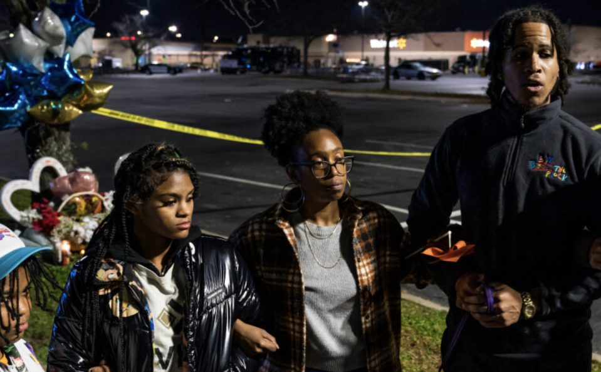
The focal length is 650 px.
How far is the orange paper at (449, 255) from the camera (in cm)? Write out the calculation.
Edge pixels: (428, 255), (474, 245)
Real span ≈ 16.4 cm
Span in pixels = √((474 - 428)² + (255 - 245)²) = 47 px
Depth = focal length × real span / span in pixels = 650 × 16.4 / 47 = 226.8 cm
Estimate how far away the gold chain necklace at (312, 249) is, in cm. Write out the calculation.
Edge pixels: (334, 225), (334, 267)
Real span ≈ 16.7 cm
Span in pixels = 267 - 225 = 42 px
Depth = focal length × real span / span in pixels = 650 × 16.7 / 42 = 258.5 cm
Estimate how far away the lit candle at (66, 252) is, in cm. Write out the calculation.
Edge pixels: (65, 239), (65, 265)
Real span ≈ 25.6 cm
Span in pixels = 265 - 239 = 26 px
Depth = focal length × real span / span in pixels = 650 × 25.6 / 26 = 640.0 cm
